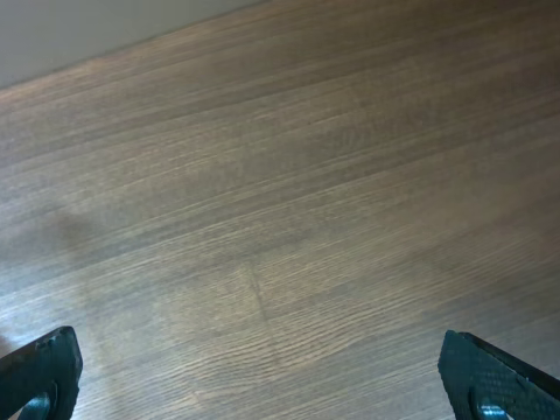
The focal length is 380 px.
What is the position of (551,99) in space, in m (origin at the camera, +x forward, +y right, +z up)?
(0.406, 0.288, 0.117)

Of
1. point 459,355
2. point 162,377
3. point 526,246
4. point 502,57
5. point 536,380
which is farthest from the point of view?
point 502,57

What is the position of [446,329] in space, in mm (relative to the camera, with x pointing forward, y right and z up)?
(328, 143, -103)

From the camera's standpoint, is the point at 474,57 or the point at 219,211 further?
the point at 474,57

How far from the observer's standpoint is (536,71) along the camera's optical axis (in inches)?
16.46

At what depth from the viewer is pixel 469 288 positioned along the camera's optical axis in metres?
0.340

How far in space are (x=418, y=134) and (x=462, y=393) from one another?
13.45 inches

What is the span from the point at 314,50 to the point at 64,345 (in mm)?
411

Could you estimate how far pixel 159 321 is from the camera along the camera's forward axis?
32.9cm

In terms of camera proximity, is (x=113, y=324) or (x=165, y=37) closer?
(x=113, y=324)

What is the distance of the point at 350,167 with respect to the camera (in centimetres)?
37.9

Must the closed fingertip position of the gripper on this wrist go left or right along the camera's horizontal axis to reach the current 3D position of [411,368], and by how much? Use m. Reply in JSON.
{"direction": "right", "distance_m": 0.112}

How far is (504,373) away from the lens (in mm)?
73

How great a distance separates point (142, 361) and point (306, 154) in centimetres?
24.3

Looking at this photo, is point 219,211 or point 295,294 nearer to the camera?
point 295,294

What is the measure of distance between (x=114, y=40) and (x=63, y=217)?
0.681ft

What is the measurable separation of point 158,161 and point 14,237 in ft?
0.505

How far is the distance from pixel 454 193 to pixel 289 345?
21.3cm

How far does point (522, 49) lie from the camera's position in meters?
0.428

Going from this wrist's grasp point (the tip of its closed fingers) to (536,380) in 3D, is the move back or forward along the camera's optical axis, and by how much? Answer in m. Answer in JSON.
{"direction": "back", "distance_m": 0.028}

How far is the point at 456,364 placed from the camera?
0.294 ft

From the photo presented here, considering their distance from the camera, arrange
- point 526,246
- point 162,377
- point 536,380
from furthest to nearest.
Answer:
1. point 526,246
2. point 162,377
3. point 536,380

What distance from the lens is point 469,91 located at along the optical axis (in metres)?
0.410

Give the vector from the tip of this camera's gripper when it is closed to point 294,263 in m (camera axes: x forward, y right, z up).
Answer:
(0.252, 0.016, -0.014)

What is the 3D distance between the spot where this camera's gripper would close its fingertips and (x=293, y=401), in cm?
24.7

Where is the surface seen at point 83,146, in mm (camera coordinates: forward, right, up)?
(387, -205, 66)

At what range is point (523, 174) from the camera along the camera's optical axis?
0.377m
